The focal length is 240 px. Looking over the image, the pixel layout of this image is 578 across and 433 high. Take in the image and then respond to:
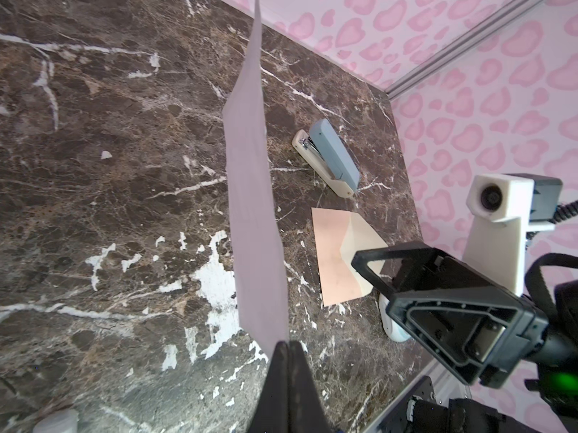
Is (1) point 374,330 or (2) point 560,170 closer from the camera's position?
(1) point 374,330

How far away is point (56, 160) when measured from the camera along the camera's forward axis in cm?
23.2

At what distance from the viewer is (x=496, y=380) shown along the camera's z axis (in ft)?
0.572

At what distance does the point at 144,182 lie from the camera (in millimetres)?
276

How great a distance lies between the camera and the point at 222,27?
1.320 ft

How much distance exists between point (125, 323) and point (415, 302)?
26.1 cm

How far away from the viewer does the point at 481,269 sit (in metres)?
0.203

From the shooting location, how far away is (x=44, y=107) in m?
0.235

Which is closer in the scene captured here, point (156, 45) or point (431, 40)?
point (156, 45)

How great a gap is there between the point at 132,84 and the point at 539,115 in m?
0.826

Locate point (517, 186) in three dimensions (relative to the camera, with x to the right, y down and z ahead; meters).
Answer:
(0.162, -0.020, 0.173)

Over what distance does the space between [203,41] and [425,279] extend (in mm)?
428

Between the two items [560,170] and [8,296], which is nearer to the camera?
[8,296]

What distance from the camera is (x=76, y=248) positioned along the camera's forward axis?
0.746 feet

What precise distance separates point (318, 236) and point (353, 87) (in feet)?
1.394

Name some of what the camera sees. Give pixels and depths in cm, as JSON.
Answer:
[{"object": "envelope", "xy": [336, 254], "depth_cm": 45.3}]

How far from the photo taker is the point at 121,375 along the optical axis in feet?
0.748

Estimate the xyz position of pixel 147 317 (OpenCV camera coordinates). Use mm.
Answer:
(-147, 98, 250)
